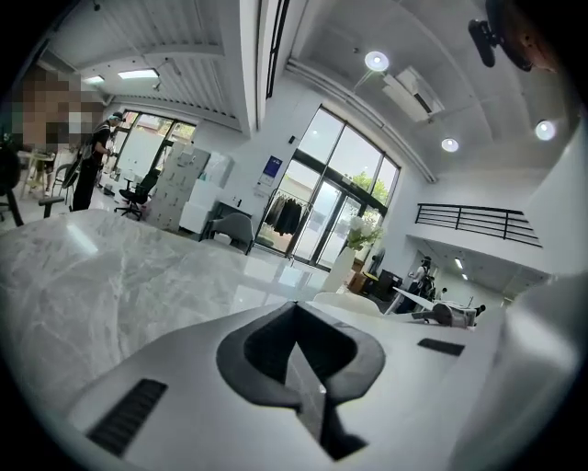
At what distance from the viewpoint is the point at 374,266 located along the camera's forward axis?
3.744 meters

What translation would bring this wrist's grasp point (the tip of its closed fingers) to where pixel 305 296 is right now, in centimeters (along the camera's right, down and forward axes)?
(3.6, 16.2, 35.3)

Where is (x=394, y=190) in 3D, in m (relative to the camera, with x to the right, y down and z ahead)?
(3.385, -1.476, 3.925)

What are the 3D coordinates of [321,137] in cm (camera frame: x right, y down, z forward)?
(76.7, -265.3, 329.4)

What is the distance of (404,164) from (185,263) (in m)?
5.782

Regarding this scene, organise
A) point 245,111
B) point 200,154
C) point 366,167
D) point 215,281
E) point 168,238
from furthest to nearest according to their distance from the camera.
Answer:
point 366,167 → point 200,154 → point 245,111 → point 168,238 → point 215,281

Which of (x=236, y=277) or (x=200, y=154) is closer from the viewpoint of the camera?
(x=236, y=277)

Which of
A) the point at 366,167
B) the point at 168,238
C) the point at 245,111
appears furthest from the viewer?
the point at 366,167

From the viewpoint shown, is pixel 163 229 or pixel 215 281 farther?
pixel 163 229

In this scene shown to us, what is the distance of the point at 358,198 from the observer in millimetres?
3758

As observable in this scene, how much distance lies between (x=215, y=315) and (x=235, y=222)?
141.1 centimetres

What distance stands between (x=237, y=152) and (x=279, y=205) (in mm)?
1550

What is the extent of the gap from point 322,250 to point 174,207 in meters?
3.709

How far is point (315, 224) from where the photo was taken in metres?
3.727

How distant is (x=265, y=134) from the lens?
9.087 ft

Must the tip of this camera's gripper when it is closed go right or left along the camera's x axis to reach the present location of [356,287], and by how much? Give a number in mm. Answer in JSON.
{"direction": "right", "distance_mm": 1634}

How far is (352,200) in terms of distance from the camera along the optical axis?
149.70 inches

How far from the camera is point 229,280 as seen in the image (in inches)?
14.09

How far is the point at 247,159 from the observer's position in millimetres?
2786

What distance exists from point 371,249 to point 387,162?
2995mm

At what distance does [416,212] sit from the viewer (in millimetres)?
4059

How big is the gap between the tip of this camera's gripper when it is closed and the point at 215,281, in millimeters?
304

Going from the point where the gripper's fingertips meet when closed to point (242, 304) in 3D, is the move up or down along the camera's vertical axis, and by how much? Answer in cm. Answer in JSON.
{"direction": "down", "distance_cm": 10.5}

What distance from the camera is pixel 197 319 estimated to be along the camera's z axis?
0.626ft

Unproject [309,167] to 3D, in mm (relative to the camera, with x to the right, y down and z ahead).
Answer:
(421, -1738, 3378)

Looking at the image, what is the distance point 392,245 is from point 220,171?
5.206 m

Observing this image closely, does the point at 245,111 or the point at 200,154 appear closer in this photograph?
the point at 245,111
